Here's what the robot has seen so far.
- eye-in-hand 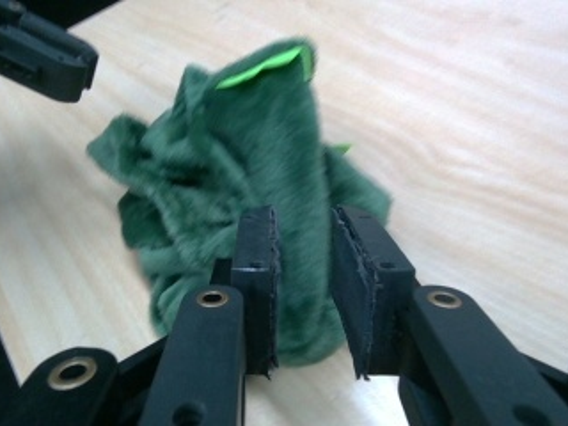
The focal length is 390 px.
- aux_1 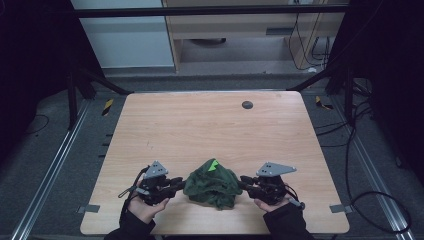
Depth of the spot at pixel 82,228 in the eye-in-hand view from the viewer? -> 24.9 cm
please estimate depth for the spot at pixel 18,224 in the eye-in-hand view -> 26.2 cm
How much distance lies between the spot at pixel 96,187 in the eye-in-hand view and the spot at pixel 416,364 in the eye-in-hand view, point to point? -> 26.1 cm
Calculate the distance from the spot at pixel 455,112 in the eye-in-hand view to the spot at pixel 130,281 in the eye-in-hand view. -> 22.8 cm
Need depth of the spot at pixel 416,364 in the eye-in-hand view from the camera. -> 6.7 cm
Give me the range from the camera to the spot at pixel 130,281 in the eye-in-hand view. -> 21.6 cm
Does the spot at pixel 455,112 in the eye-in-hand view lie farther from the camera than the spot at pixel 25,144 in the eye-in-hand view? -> No
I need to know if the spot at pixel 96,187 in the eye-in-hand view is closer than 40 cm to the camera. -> Yes
